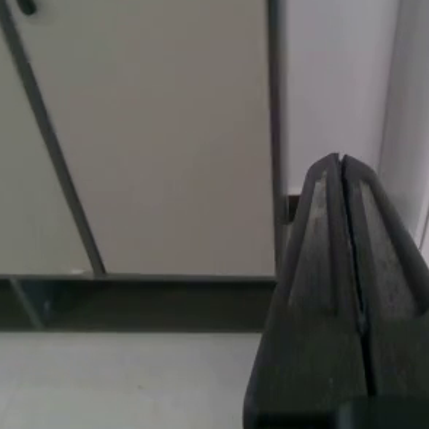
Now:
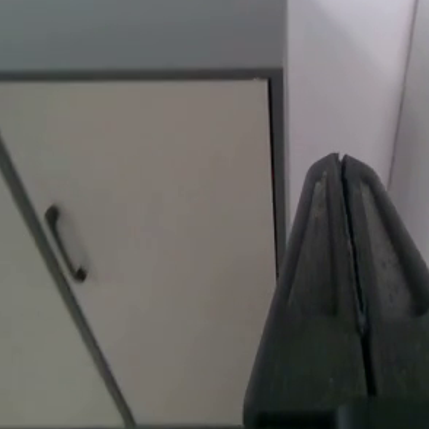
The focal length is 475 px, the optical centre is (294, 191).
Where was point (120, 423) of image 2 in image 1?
[87, 270]
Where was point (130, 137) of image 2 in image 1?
out of view
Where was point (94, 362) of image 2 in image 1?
[50, 165]
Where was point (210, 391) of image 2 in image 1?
[189, 219]
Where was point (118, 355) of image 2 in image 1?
[78, 153]
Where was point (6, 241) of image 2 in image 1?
out of view
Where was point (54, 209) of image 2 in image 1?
out of view
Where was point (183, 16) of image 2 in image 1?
out of view
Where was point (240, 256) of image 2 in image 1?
out of view
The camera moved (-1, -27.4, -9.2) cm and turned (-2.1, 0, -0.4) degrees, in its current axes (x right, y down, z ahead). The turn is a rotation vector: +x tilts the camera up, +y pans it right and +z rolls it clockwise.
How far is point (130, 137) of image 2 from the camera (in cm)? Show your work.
In image 1: out of view, so can't triangulate
Depth by eye ≈ 39.1 cm
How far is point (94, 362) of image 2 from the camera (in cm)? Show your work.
In image 1: (50, 165)
Lens distortion: small
Without the rotation = (50, 165) rotated by (2.1, 0, 0.4) degrees = (50, 146)
Disparity in y = 146 - 362 = -216 px
Pixels from centre = 146 - 191 = -45 px
Depth = (focal length × move down - pixels from centre × move ahead) / disparity = (475 × (-27.4) - (-45) × (-9.2)) / (-216) = (-13015 - 414) / (-216) = -13429 / (-216) = 62.2 cm
